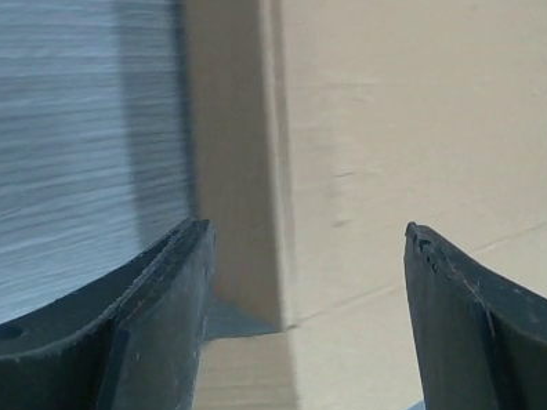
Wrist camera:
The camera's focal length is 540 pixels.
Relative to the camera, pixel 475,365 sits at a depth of 8.4 centimeters.
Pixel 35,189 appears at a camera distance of 20.5 centimeters.
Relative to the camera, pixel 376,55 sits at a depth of 21.7 centimeters.
